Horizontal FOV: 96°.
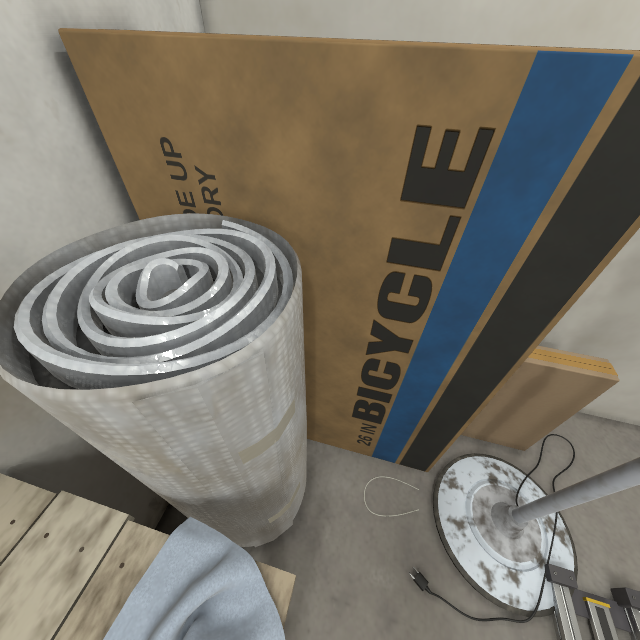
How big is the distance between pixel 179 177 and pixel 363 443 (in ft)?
3.197

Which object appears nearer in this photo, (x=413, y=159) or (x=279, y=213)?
(x=413, y=159)

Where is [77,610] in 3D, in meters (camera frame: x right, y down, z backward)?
(-0.299, 0.358, -0.354)

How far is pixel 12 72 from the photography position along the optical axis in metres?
0.389

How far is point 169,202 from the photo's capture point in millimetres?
553

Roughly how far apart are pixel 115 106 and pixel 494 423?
136.0 centimetres

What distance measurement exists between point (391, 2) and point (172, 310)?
0.766 meters

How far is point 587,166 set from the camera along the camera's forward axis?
35.7cm

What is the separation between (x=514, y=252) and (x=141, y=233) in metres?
0.628

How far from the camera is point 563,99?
12.70 inches

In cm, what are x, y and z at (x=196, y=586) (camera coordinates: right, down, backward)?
(-15.2, 32.7, -35.2)

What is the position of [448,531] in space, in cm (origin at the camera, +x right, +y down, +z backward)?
(41.3, 67.9, -92.1)

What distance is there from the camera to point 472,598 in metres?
0.836

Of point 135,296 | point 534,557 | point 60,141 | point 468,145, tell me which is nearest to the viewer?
point 468,145

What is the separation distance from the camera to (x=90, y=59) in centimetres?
41.9

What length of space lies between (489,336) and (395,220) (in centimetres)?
31.0

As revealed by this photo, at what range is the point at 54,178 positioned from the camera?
18.17 inches

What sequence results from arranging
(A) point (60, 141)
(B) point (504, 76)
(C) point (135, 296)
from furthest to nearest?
1. (A) point (60, 141)
2. (C) point (135, 296)
3. (B) point (504, 76)

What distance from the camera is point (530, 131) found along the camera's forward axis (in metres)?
0.348

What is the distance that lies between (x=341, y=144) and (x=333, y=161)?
2.5 cm

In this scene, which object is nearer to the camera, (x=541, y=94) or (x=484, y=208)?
(x=541, y=94)

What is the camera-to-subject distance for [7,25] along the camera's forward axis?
1.232 ft

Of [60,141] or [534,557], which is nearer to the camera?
[60,141]
